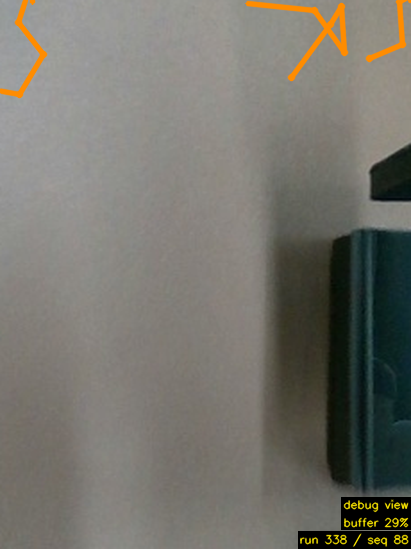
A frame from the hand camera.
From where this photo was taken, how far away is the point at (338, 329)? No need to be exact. 20 centimeters
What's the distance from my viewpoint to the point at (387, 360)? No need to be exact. 19 centimeters
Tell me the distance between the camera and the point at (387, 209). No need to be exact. 21 centimeters
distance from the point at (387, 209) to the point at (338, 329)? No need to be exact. 4 centimeters
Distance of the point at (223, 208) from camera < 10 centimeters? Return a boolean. false
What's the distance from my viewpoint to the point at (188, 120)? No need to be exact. 19 centimeters
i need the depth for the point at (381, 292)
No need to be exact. 19 centimeters
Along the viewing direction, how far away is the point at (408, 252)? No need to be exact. 20 centimeters
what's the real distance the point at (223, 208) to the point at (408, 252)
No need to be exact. 5 centimeters
